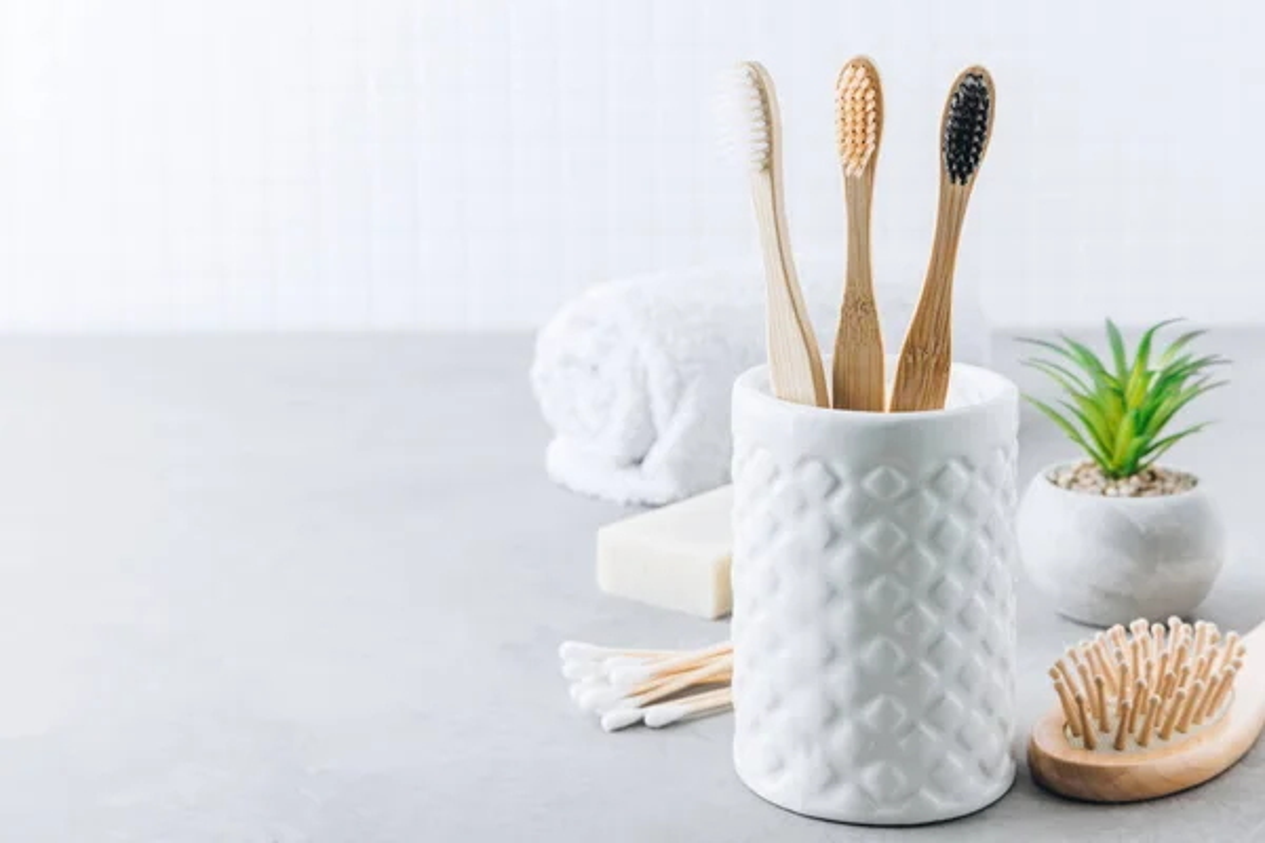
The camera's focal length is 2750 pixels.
How far does the rolled white towel at (675, 374) lie from the point of view of this shot? Measure in cm. Format: JSON Answer: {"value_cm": 100.5}
how far is the succulent plant at (1124, 395) from the bamboo toothbrush at (859, 281) in real life
Measure in cm. Format: JSON Answer: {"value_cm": 17.1}
Depth to the bamboo toothbrush at (859, 281), please. Measure in cm. Format: JSON Answer: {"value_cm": 70.0}
What distance separates the white ceramic cup at (873, 601) from the camera? Measure in cm. Format: JSON Answer: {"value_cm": 70.4}
Tell me the distance from the viewpoint to the succulent plant at (1124, 395). Measure in cm. Format: JSON Answer: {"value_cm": 84.1}
How far from the white ceramic cup at (873, 601) is the rolled white towel at (675, 374)? Measure in cm. Format: JSON Answer: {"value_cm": 31.2}
